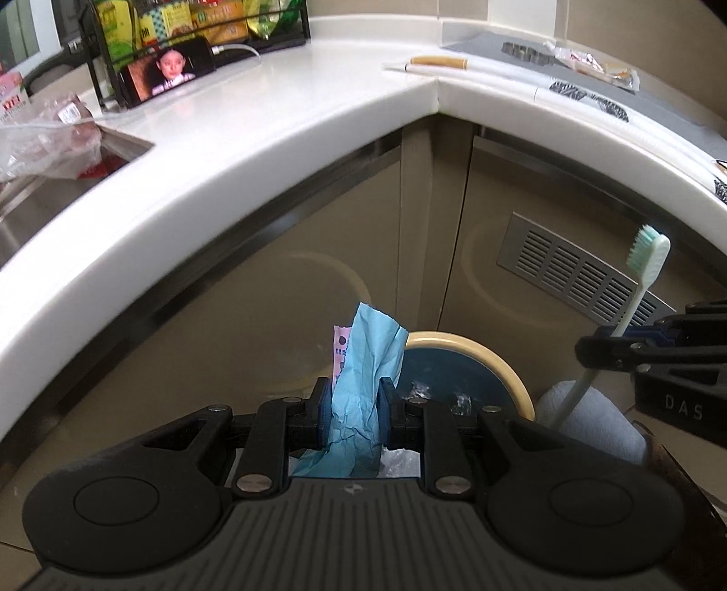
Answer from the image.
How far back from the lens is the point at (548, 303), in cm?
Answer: 38.8 centimeters.
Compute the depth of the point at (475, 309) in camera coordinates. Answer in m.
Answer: 0.495 meters.
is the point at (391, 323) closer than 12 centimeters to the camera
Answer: No.
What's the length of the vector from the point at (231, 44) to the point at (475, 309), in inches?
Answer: 24.6 inches.
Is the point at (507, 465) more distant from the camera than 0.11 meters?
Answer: No.
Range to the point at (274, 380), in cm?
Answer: 34.1 centimeters.
